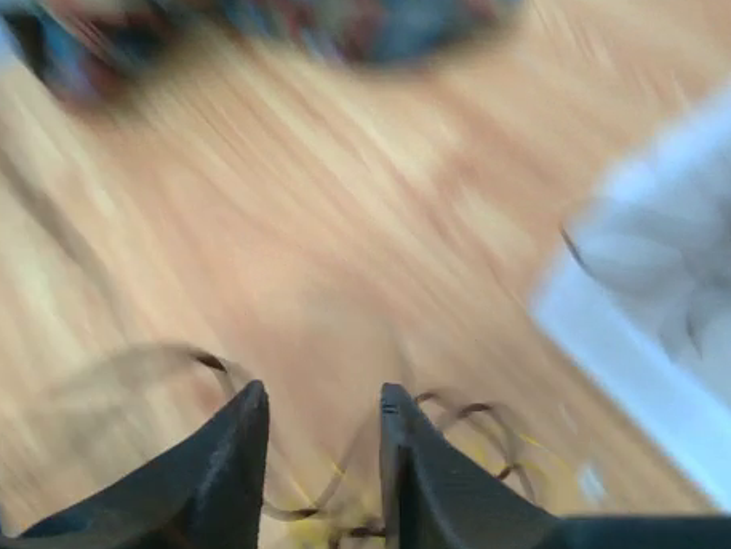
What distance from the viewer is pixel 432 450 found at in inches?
4.01

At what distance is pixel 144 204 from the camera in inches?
15.92

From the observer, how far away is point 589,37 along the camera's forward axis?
38.9 centimetres

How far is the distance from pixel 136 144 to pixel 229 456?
0.369 meters

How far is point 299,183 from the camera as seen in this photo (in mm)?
384

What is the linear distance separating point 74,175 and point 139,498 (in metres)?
0.393

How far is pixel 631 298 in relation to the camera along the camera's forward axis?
0.290 m

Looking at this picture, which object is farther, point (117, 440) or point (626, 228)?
point (117, 440)

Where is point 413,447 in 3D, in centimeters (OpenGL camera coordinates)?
(0.7, -2.6, -10.2)

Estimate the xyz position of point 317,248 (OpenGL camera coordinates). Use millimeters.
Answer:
(-25, 13, -360)

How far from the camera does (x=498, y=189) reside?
353mm

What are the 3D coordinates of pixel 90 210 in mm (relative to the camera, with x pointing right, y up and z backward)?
(-165, 38, -412)

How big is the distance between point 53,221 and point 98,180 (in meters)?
0.037

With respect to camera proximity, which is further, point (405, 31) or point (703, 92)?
point (405, 31)

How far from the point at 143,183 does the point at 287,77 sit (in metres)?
0.109

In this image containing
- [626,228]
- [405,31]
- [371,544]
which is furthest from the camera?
[405,31]

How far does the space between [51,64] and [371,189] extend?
0.217m

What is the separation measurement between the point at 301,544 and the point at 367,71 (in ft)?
0.867

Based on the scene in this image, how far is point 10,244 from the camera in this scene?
41.4 cm

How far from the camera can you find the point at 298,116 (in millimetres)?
411

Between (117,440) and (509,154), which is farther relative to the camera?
(509,154)

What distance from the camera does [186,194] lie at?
0.400 m

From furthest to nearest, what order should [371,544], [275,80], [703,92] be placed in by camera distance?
[275,80] → [703,92] → [371,544]
